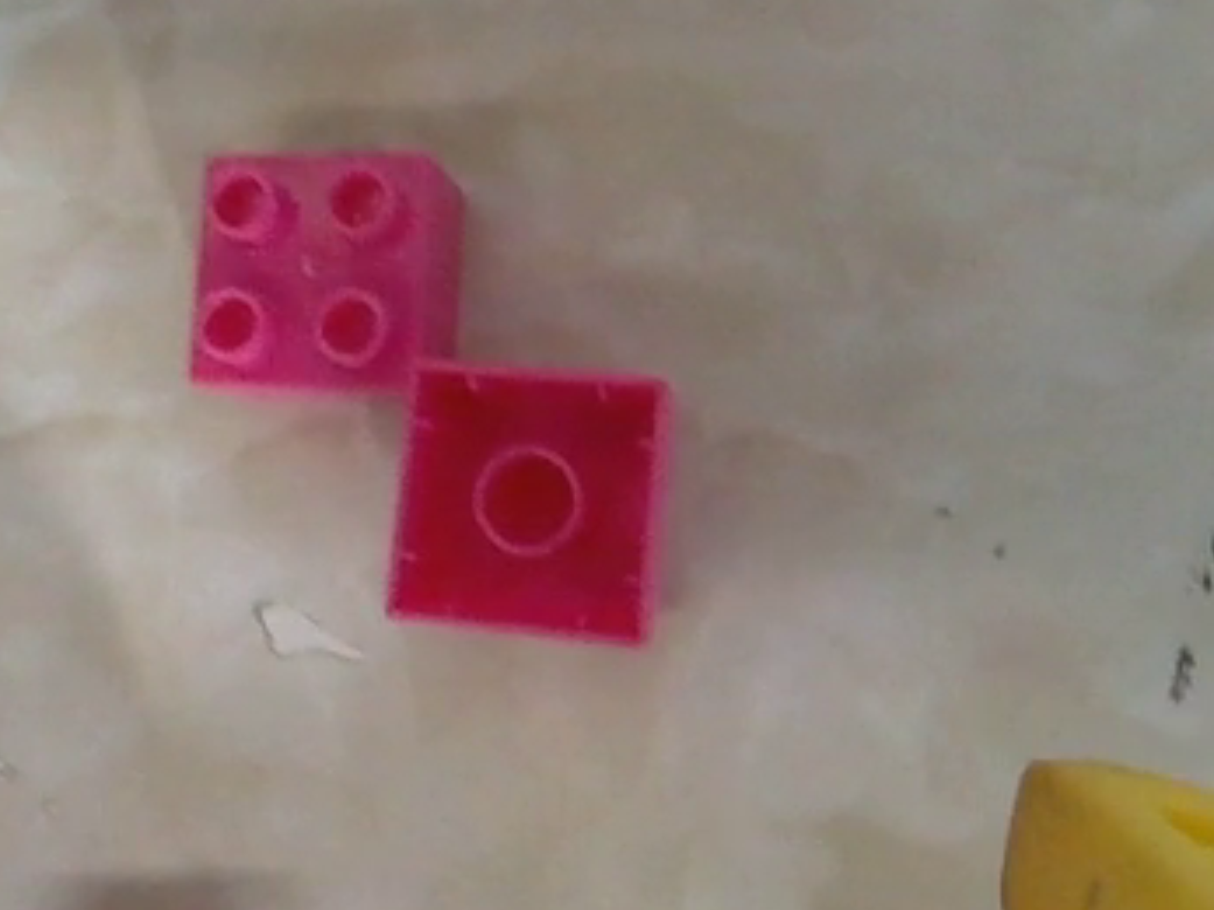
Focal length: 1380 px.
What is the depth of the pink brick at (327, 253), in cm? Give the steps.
Real size ≈ 3.0 cm
Edge pixels: (321, 390), (332, 156)
Apparent size = √((332 − 321)² + (390 − 156)²) = 234 px
Depth = focal length × real size / apparent size = 1380 × 3.0 / 234 = 17.7 cm
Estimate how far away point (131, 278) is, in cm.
20.6
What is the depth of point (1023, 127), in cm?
18.2
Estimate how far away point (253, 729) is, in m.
0.191
